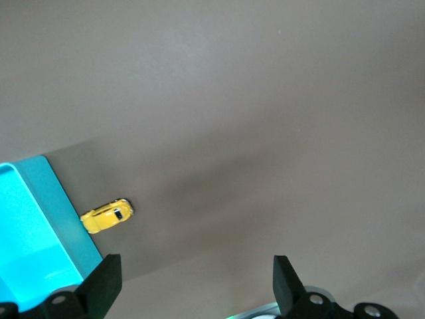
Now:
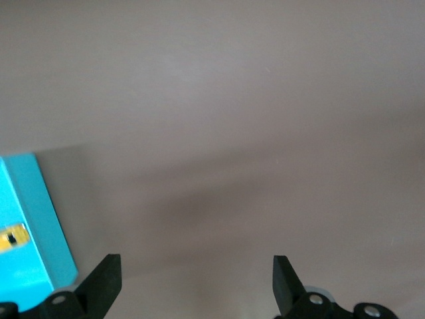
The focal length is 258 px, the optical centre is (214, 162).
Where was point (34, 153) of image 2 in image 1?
[45, 155]
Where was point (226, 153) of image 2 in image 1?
[244, 128]
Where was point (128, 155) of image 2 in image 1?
[141, 143]
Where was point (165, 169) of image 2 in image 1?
[182, 153]
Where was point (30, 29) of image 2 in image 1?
[15, 19]
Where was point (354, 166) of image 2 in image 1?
[382, 124]
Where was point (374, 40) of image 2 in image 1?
out of view
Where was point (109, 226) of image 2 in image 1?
[133, 219]
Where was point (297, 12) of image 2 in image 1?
out of view
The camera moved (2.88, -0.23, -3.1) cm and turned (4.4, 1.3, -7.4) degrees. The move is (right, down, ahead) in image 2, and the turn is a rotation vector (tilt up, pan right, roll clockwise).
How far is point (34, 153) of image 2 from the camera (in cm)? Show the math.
Same point in image 1: (45, 155)
Lens distortion: small
Corrected for the turn = (45, 155) rotated by (-4.4, -1.3, 7.4) degrees = (38, 152)
Parallax in x = 38 - 34 = 4 px, too small to triangulate
Depth ≈ 52.8 cm
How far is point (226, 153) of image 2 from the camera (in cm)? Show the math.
Same point in image 1: (244, 128)
Lens distortion: small
Corrected for the turn = (244, 128) rotated by (-4.4, -1.3, 7.4) degrees = (241, 152)
Parallax in x = 241 - 226 = 15 px
Pixels from centre = 241 - 214 = 27 px
Depth = (focal length · move right - pixels from centre · move ahead) / parallax = (258 · 2.88 - 27 · (-3.1)) / 15 = (743.04 - (-83.7)) / 15 = 826.74 / 15 = 55.1 cm
